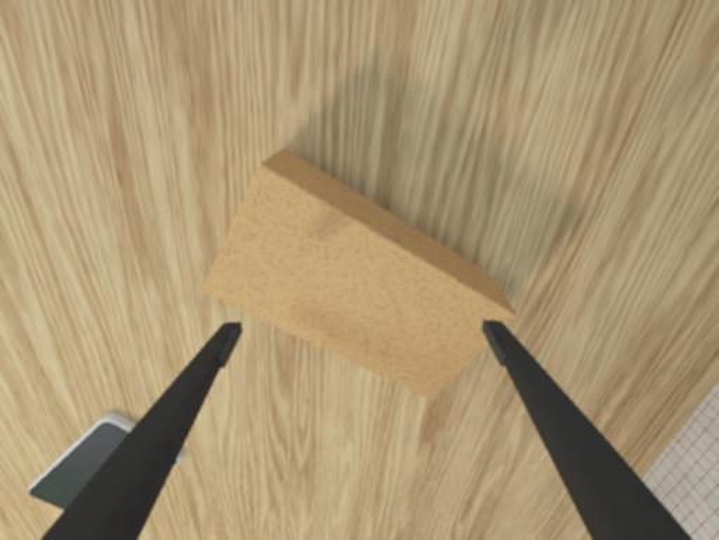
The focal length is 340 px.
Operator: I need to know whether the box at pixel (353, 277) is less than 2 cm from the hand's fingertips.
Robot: No
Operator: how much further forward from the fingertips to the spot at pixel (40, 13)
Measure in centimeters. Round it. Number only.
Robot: 8
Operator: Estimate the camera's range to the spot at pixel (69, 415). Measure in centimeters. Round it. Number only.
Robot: 28
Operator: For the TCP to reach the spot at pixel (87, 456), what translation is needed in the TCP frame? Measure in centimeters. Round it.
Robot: 24 to the left, 19 down and 7 forward
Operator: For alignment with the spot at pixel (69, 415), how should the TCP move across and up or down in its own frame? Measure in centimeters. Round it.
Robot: 24 to the left and 15 down
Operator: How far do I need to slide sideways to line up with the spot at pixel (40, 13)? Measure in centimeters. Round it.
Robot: 15 to the left
